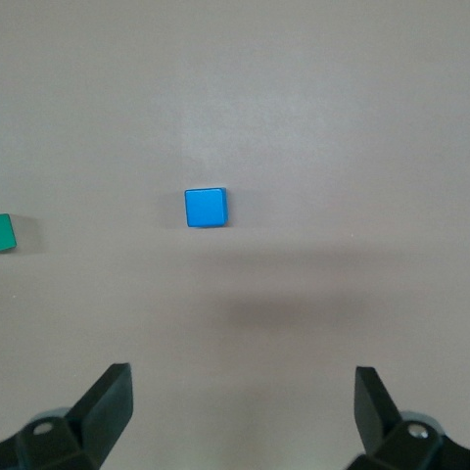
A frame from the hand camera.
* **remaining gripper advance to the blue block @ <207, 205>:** 35 cm
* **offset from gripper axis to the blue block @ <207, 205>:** Left 7 cm / up 6 cm
